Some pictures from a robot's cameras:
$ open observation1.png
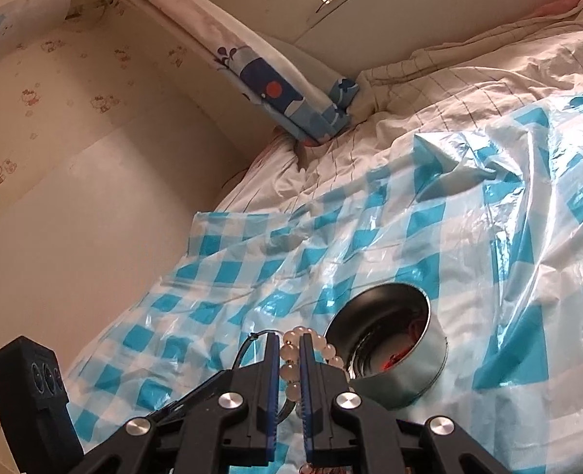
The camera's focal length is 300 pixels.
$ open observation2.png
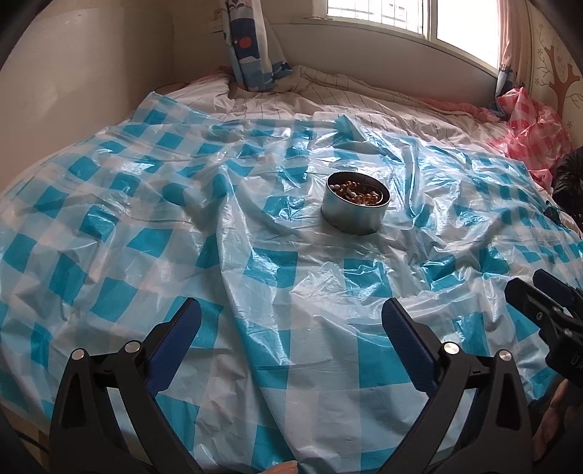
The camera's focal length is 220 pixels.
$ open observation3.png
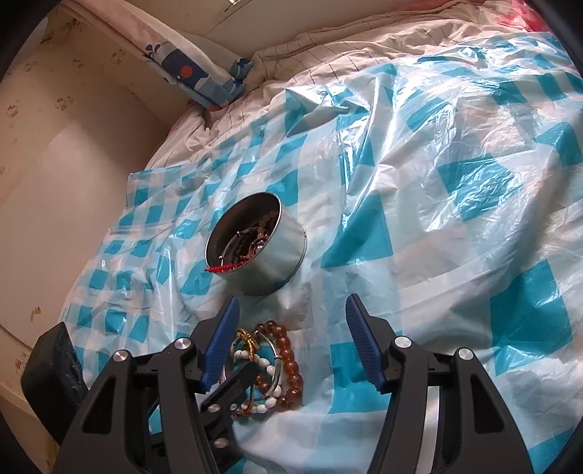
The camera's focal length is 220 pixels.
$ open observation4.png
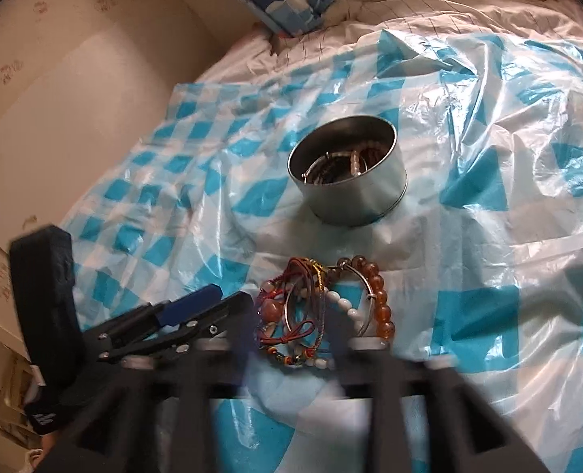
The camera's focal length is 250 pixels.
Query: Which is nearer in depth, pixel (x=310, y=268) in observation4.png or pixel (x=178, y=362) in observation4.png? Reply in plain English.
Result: The nearer one is pixel (x=178, y=362) in observation4.png.
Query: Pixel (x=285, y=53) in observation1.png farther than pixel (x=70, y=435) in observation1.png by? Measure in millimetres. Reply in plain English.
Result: About 832 millimetres further away.
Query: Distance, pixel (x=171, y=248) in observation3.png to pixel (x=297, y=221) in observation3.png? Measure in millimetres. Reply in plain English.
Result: Roughly 245 millimetres in a straight line.
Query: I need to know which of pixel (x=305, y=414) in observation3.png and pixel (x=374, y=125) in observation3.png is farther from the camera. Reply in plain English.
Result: That would be pixel (x=374, y=125) in observation3.png.
